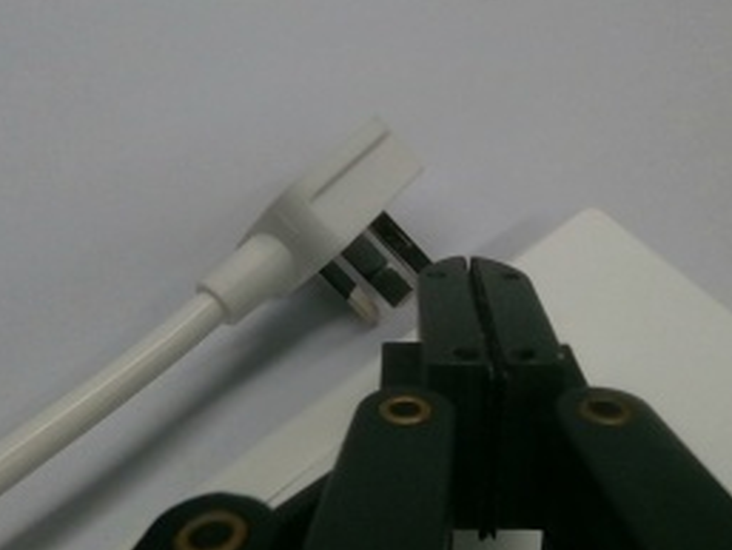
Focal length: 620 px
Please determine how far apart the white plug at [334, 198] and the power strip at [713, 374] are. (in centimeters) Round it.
8 centimeters
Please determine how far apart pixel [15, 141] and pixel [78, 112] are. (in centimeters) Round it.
2 centimeters
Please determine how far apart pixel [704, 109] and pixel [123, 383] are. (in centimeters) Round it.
19 centimeters
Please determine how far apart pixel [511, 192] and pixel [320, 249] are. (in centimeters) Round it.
7 centimeters
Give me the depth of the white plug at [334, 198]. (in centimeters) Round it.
12 centimeters
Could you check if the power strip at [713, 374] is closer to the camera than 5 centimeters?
no
